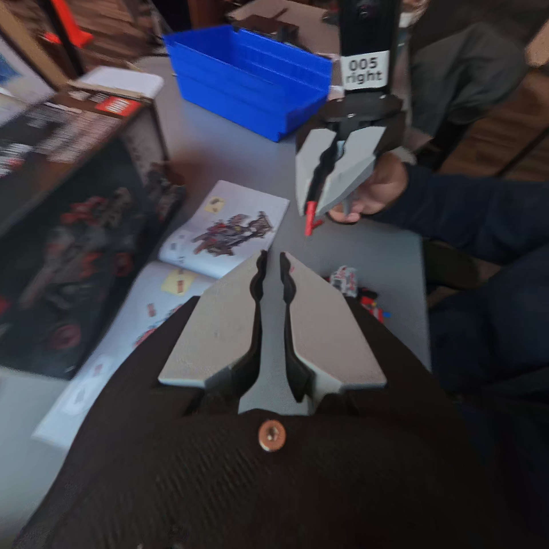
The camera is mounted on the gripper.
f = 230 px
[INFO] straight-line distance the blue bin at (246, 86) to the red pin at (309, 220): 0.41 m
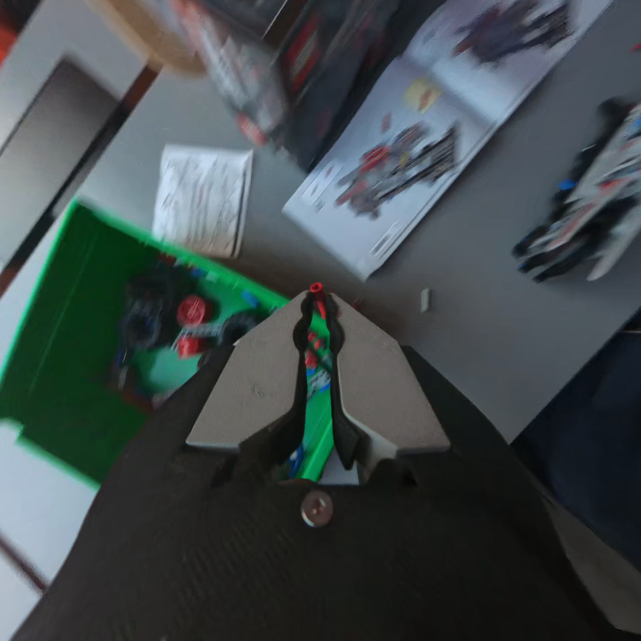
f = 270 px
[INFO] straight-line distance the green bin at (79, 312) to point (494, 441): 0.35 m
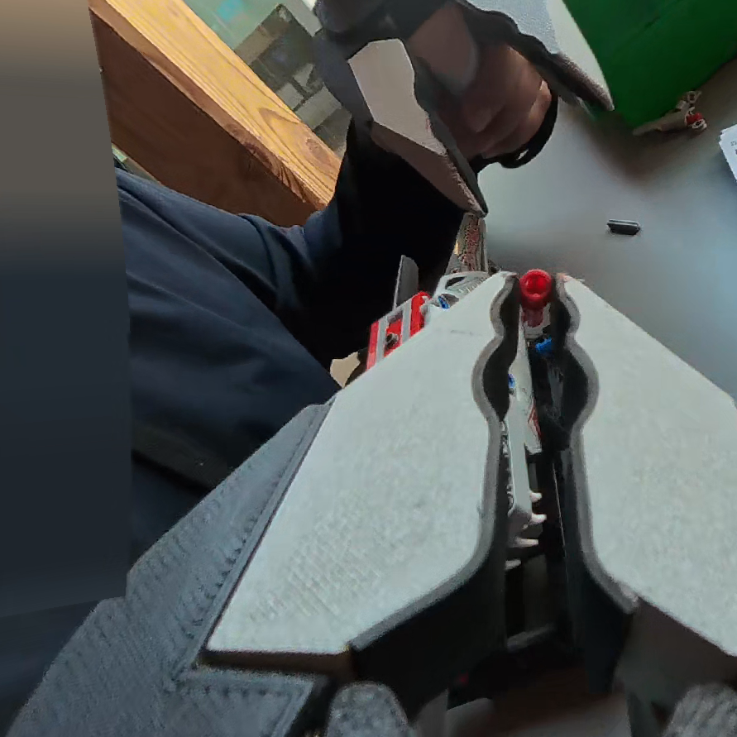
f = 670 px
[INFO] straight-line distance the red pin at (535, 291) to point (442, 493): 0.07 m
